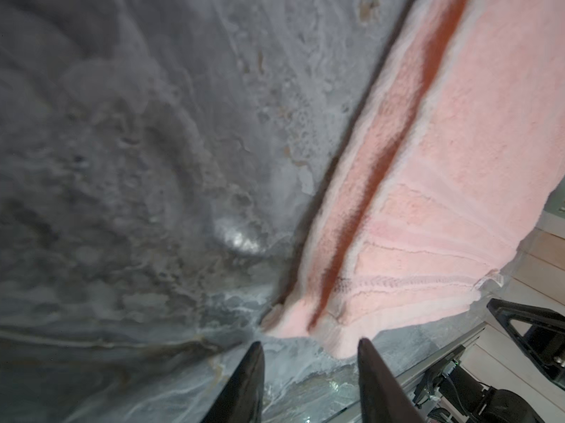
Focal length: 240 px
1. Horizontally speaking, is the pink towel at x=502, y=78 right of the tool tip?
yes
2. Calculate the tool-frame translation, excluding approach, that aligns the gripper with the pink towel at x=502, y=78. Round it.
9 cm right, 9 cm up.
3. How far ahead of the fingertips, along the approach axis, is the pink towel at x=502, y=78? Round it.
Approximately 7 cm.
